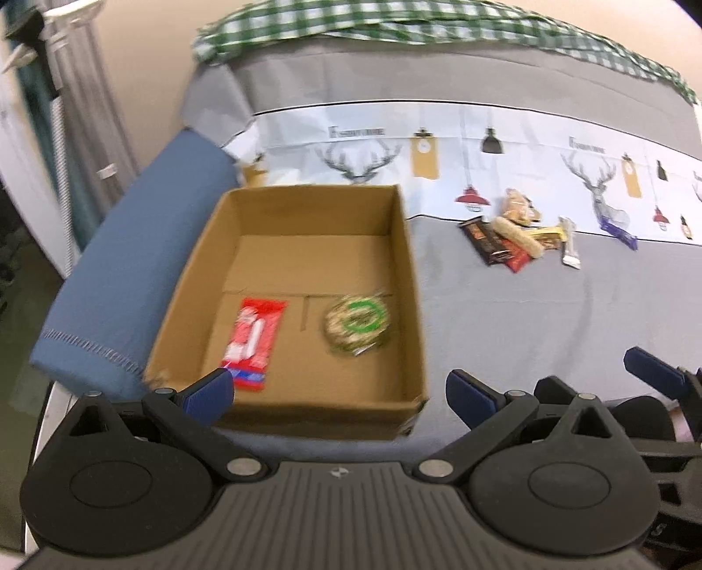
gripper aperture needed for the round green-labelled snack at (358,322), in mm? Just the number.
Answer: 85
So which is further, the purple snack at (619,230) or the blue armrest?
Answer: purple snack
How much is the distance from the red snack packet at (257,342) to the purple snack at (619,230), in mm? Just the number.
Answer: 829
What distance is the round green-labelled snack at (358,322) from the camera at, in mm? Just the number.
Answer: 413
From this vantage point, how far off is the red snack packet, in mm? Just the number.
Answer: 420
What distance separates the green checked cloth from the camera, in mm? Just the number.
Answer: 528
